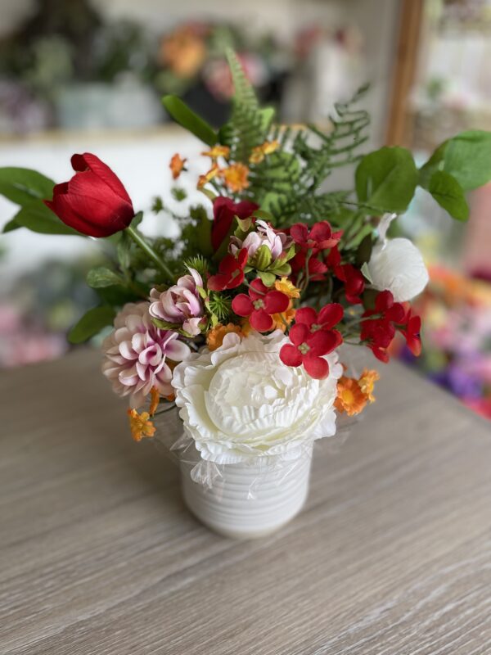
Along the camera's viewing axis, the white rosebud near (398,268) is 0.630 m out.
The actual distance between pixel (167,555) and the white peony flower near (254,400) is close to 0.197 m.
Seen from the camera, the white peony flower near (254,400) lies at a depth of 0.589 m.
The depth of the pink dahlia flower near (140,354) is 0.599 m.
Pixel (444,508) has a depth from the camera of 0.767 m.
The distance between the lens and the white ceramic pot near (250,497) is 0.655 m.
